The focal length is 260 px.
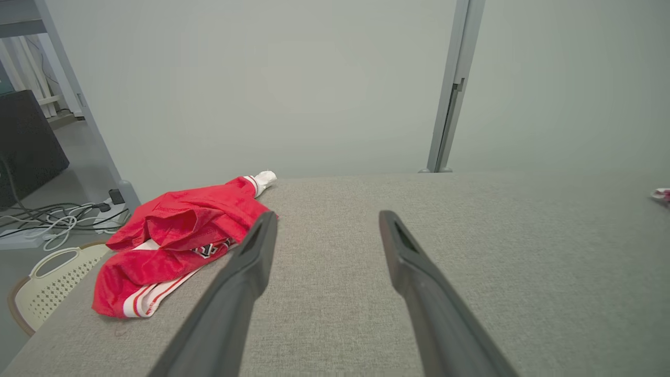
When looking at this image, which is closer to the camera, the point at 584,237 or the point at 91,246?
the point at 584,237

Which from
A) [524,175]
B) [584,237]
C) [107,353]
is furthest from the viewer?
[524,175]

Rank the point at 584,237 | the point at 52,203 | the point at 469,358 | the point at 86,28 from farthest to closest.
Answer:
the point at 52,203 → the point at 86,28 → the point at 584,237 → the point at 469,358

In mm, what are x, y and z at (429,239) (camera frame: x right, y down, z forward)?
(121, 50, 327)

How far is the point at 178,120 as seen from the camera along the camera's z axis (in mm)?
710

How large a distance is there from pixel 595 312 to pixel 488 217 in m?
0.156

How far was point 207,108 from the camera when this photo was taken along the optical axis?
27.43 inches

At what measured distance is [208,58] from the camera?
636 millimetres

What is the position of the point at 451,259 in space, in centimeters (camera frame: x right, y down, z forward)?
(13.6, 6.9, 29.7)

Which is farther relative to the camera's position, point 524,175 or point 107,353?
point 524,175

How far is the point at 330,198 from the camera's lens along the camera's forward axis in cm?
42.6

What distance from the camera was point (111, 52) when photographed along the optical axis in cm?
61.0

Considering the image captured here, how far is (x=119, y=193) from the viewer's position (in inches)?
43.32

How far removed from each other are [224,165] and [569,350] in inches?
32.62

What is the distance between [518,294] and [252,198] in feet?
1.115

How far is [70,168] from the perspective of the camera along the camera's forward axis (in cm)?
155.5

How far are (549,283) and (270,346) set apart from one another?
0.290 meters

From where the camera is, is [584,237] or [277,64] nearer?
[584,237]

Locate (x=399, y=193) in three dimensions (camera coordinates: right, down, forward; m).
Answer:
(0.108, -0.010, 0.431)

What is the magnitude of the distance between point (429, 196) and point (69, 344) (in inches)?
18.83

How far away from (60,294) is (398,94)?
105.3 centimetres

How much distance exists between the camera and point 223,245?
1.040ft

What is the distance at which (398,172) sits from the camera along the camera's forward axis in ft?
2.701
